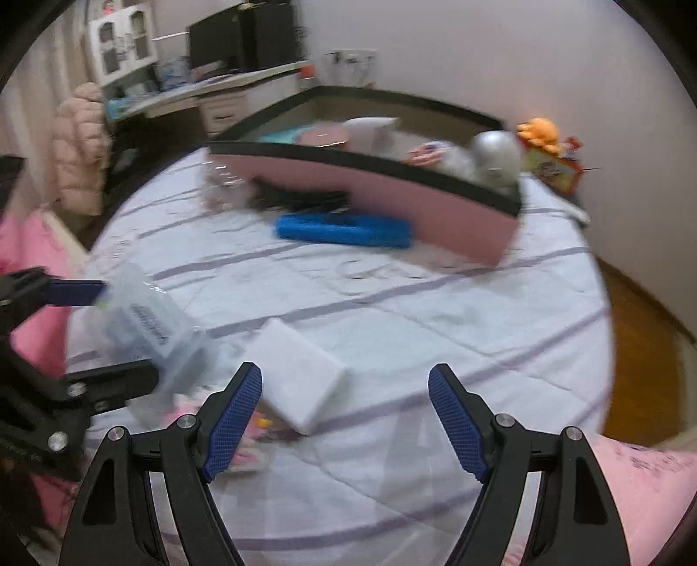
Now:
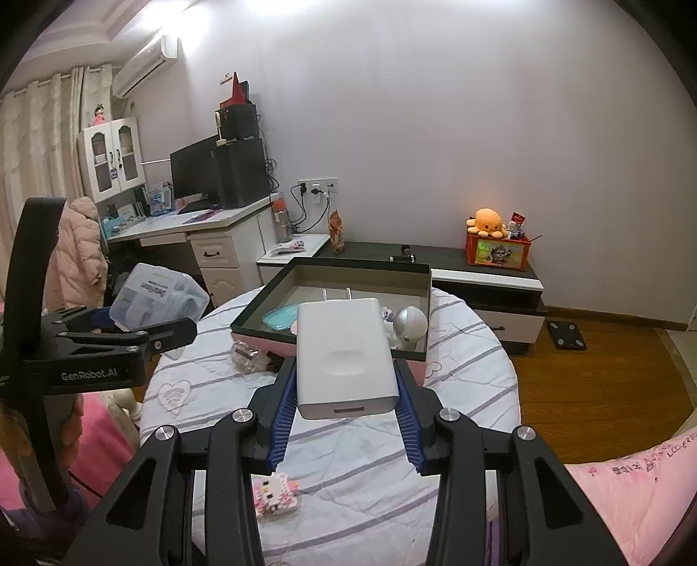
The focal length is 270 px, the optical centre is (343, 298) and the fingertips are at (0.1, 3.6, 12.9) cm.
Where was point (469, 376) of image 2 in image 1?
[560, 272]
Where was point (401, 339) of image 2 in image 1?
[483, 174]
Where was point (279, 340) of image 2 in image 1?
[275, 155]
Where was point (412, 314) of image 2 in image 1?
[505, 141]
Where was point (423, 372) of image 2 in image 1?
[508, 238]
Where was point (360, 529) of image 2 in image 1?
[365, 535]
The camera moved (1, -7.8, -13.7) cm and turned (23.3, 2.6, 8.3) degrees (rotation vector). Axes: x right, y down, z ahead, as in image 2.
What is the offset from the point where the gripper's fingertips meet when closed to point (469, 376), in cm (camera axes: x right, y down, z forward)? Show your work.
In image 1: (560, 272)
Lens distortion: too large to triangulate
Depth by eye: about 31.8 cm
Right of the camera: about 16.6 cm
Down from the camera: about 10.3 cm
Offset = (right, down, depth) - fingertips = (16.6, 10.3, 31.8) - (0.1, 3.6, 12.9) = (16.5, 6.7, 18.9) cm
Would the fingertips close on that exact spot? no
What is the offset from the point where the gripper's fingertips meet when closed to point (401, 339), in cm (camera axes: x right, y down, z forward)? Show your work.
In image 1: (483, 174)
Lens distortion: too large to triangulate
Depth by eye: about 31.4 cm
Right of the camera: about 6.9 cm
Down from the camera: about 4.9 cm
Offset = (right, down, depth) - fingertips = (6.9, 4.9, 31.4) - (0.1, 3.6, 12.9) = (6.8, 1.3, 18.5) cm
Would the fingertips close on that exact spot? no
